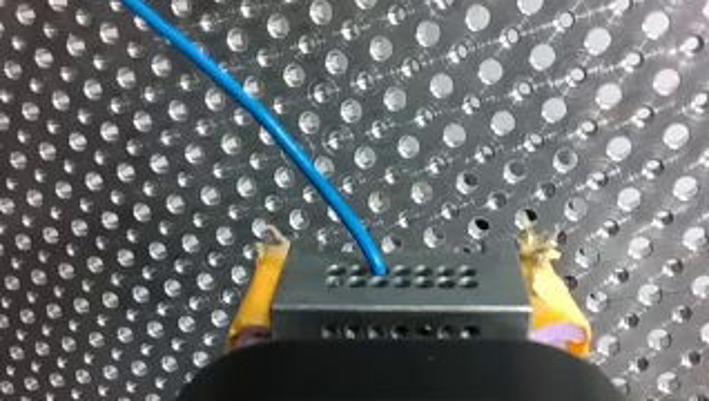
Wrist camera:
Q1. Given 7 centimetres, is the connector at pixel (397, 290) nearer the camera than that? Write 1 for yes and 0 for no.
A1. 0

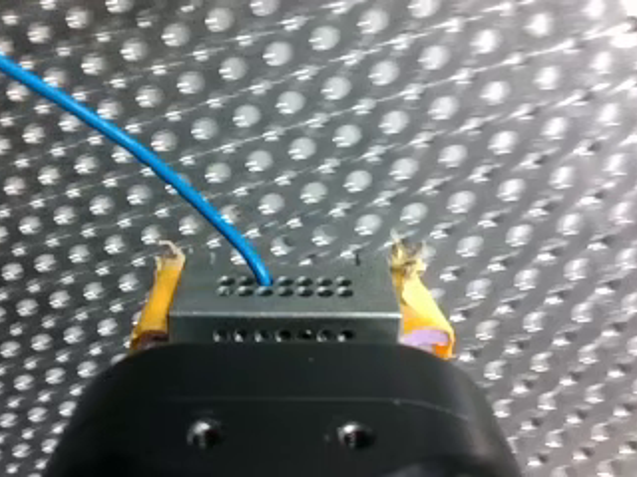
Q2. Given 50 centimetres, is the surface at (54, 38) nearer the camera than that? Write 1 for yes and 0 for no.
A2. 1

